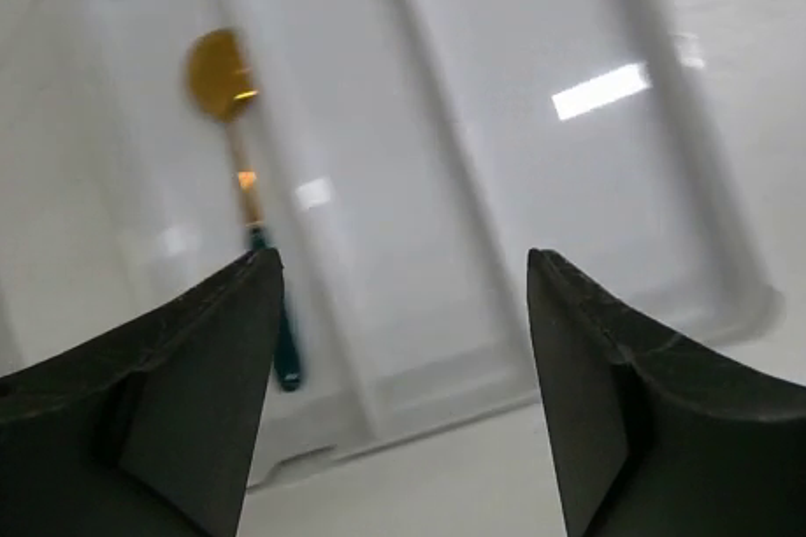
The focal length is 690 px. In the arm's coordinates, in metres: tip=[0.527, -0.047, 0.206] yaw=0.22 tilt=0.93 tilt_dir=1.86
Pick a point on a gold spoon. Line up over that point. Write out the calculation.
Gold spoon: pixel (220, 81)
Going straight down, the gripper lands at: (452, 235)
Offset right in the image ≈ -0.114 m
Offset up in the image ≈ 0.078 m
Image right, in the arm's axes = (cos(yaw), sin(yaw)) = (cos(0.22), sin(0.22)) = (0.976, 0.218)
Image up, in the arm's axes = (-sin(yaw), cos(yaw)) = (-0.218, 0.976)
Move = offset right × image right + offset up × image up = -0.114 × (0.976, 0.218) + 0.078 × (-0.218, 0.976) = (-0.128, 0.051) m
Goal = tip + move = (0.527, -0.047) + (-0.128, 0.051) = (0.399, 0.004) m
Length of the move = √((-0.128)² + 0.051²) = 0.138 m
Lined up already (within 0.02 m)? 0.138 ≥ 0.02, so no
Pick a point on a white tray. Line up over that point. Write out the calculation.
White tray: pixel (478, 100)
Going straight down, the gripper lands at: (452, 235)
Offset right in the image ≈ 0.014 m
Offset up in the image ≈ 0.066 m
Image right, in the arm's axes = (cos(yaw), sin(yaw)) = (cos(0.22), sin(0.22)) = (0.976, 0.218)
Image up, in the arm's axes = (-sin(yaw), cos(yaw)) = (-0.218, 0.976)
Move = offset right × image right + offset up × image up = 0.014 × (0.976, 0.218) + 0.066 × (-0.218, 0.976) = (-0.001, 0.067) m
Goal = tip + move = (0.527, -0.047) + (-0.001, 0.067) = (0.526, 0.020) m
Length of the move = √((-0.001)² + 0.067²) = 0.067 m
Lined up already (within 0.02 m)? 0.067 ≥ 0.02, so no
